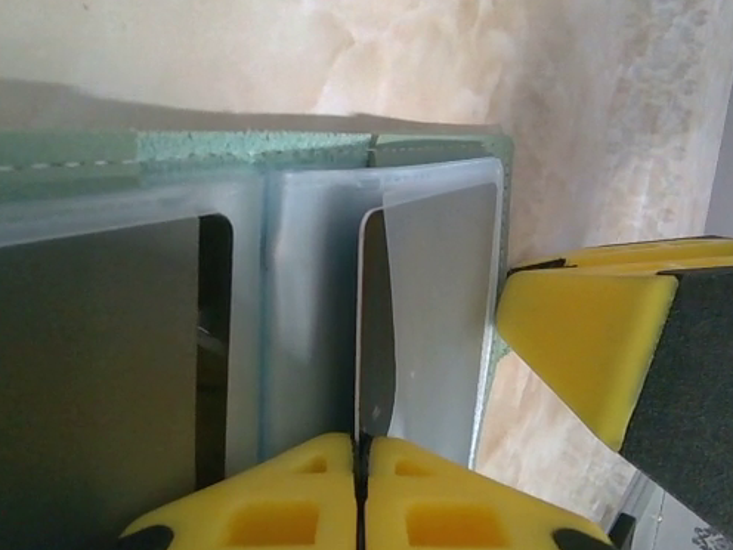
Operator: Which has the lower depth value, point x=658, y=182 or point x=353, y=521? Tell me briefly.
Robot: It's point x=353, y=521.
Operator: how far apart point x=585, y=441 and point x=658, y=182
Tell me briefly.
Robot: Roughly 0.136 m in a straight line.
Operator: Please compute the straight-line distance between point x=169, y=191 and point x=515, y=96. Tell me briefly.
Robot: Roughly 0.103 m in a straight line.
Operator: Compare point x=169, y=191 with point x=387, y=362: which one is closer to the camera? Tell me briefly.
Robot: Point x=169, y=191 is nearer the lens.
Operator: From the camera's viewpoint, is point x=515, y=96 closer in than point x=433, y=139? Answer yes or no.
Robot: no
